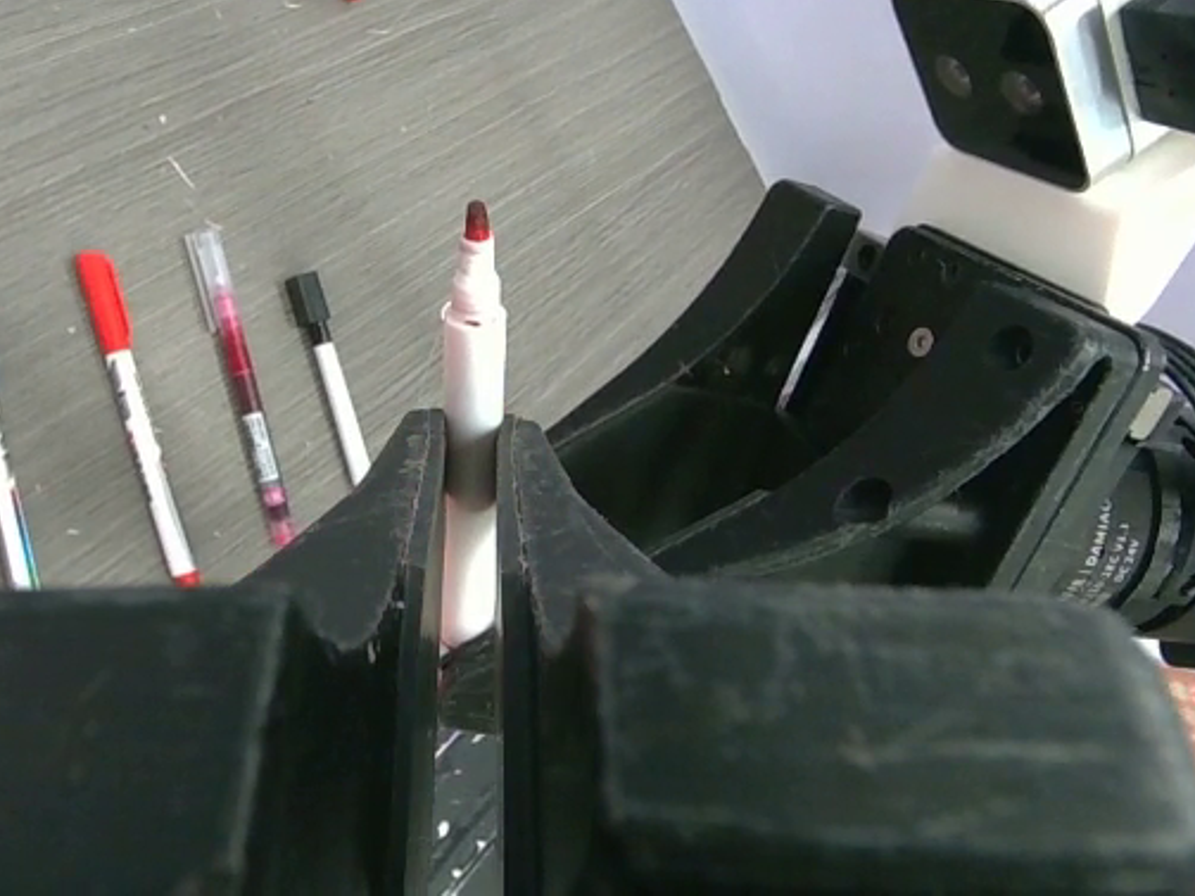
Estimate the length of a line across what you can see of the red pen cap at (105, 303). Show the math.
Actual size ~ 4.1 cm
Edges: (91, 252), (119, 351)
Size in the image = sqrt((119 - 91)**2 + (351 - 252)**2) = 103 px
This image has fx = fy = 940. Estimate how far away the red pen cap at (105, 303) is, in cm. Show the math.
Distance = focal length * actual size / size in the image = 940 * 4.1 / 103 = 37.4 cm
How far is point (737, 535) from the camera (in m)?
0.16
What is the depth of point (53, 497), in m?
0.35
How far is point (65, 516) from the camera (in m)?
0.36
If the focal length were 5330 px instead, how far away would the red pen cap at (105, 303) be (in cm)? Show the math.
Distance = focal length * actual size / size in the image = 5330 * 4.1 / 103 = 212.2 cm
